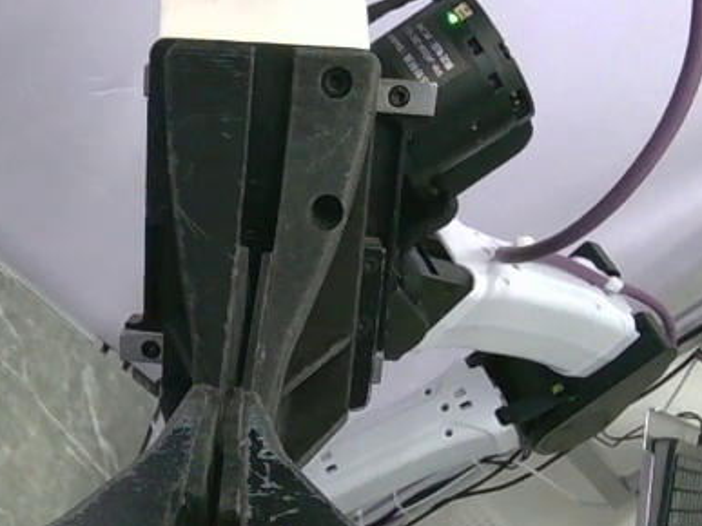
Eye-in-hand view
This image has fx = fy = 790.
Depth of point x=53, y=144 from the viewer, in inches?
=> approximately 29.7 inches
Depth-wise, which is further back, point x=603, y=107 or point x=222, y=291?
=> point x=603, y=107
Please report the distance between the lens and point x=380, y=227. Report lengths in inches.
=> approximately 9.3 inches
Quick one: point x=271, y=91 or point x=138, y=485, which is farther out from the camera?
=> point x=271, y=91
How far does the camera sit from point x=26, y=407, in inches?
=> approximately 25.8 inches
